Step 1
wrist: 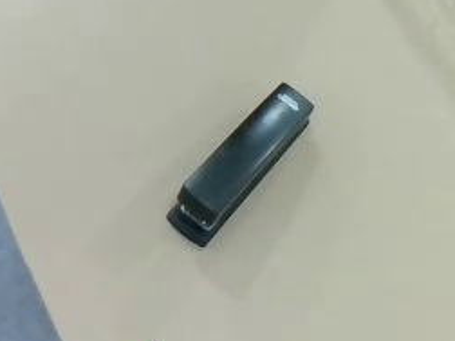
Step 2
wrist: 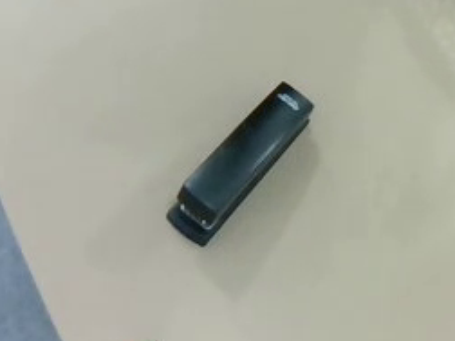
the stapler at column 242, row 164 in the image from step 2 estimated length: 0.12 meters
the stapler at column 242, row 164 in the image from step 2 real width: 0.03 meters
